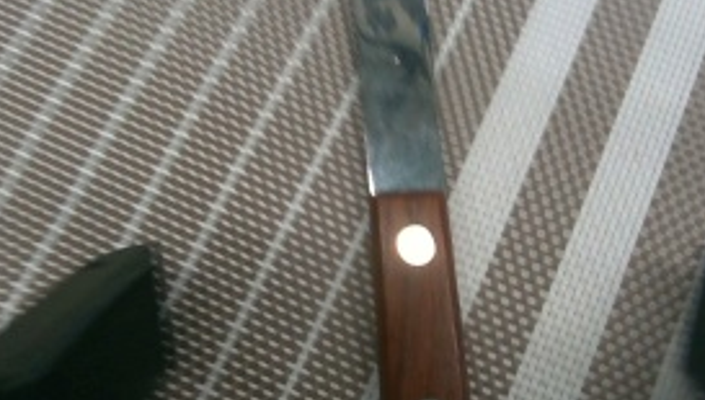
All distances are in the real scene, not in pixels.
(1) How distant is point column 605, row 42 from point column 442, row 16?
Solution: 3.2 centimeters
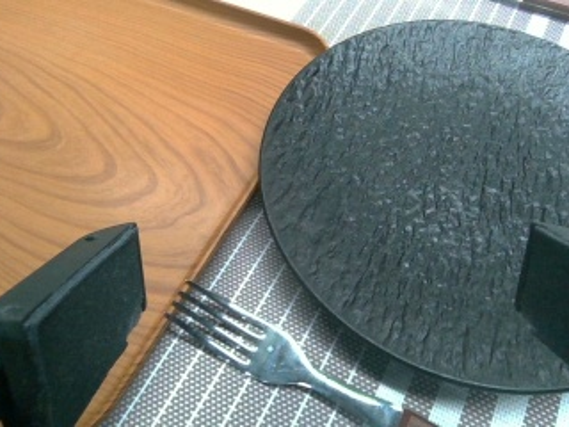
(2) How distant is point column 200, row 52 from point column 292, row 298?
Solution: 17.8 centimeters
